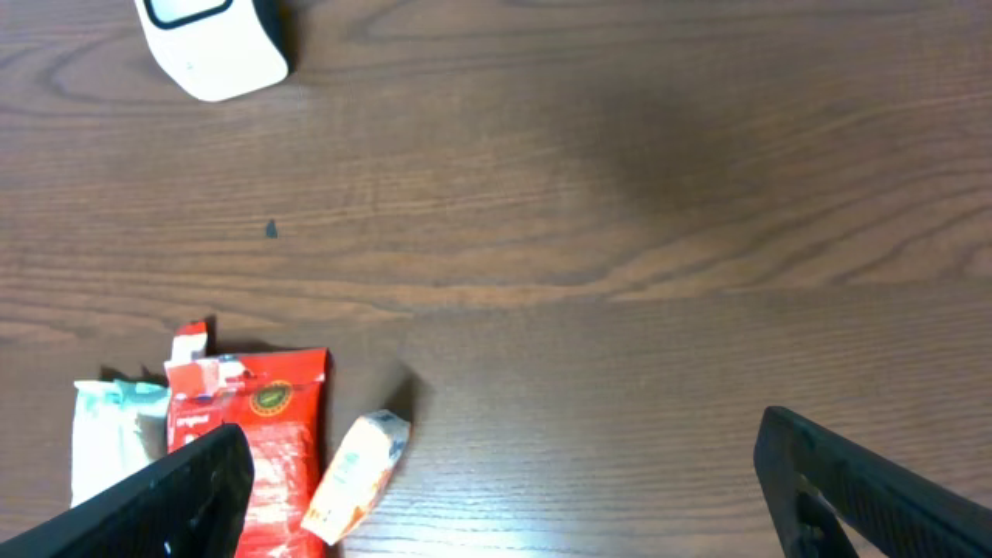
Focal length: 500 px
Q1. How much does the wrist need to advance for the fingertips to be even with the red snack bag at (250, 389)? Tell me briefly.
A1. I'd say 21.5 cm.

Q2. How much does the wrist need to advance for the fingertips to be even with the small orange-and-white packet? Tell me briefly.
A2. I'd say 15.8 cm.

Q3. In the left-right direction, how far is the small orange-and-white packet from the fingers? Reply in plain English.
A3. Roughly 7.6 cm to the left for the small orange-and-white packet.

Q4. Please say if the red snack bag is on the left or right of the tool. Tell me briefly.
A4. Should be left.

